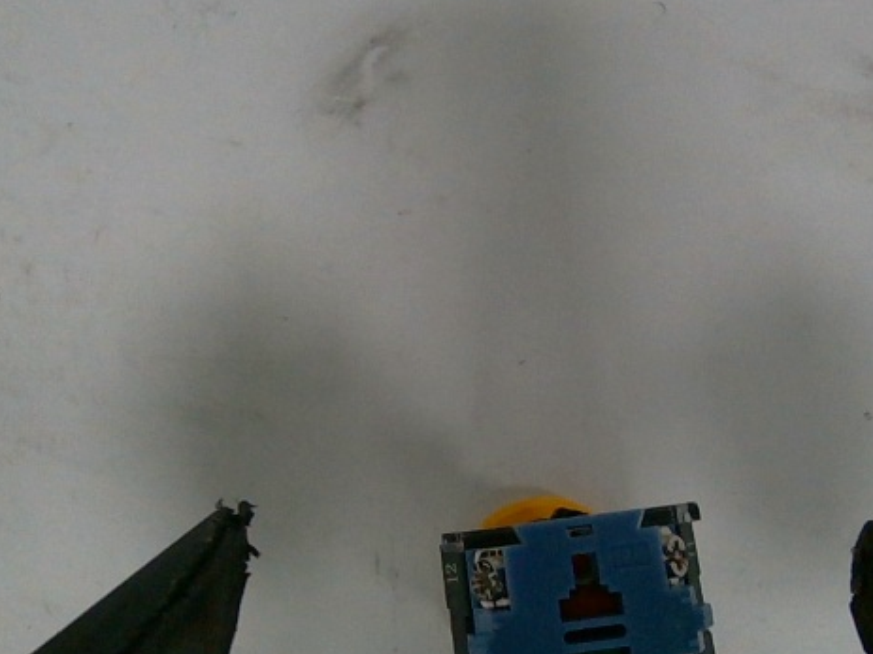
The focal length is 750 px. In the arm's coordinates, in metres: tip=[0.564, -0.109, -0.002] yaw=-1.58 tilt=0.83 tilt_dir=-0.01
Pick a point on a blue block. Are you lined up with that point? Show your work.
Blue block: pixel (585, 637)
Where the gripper would land, going straight down: (538, 512)
Offset right in the picture: about 0.006 m
Offset up in the picture: about -0.016 m
Picture right, in the arm's axes = (cos(yaw), sin(yaw)) = (cos(-1.58), sin(-1.58)) = (-0.009, -1.000)
Picture up, in the arm's axes = (-sin(yaw), cos(yaw)) = (1.000, -0.009)
Move = offset right * picture right + offset up * picture up = 0.006 * (-0.009, -1.000) + (-0.016) * (1.000, -0.009) = (-0.016, -0.006) m
Target = tip + move = (0.564, -0.109) + (-0.016, -0.006) = (0.548, -0.115) m
Distance to move = sqrt((-0.016)^2 + (-0.006)^2) = 0.017 m
Lined up (within 0.02 m)? 0.017 < 0.02, so yes
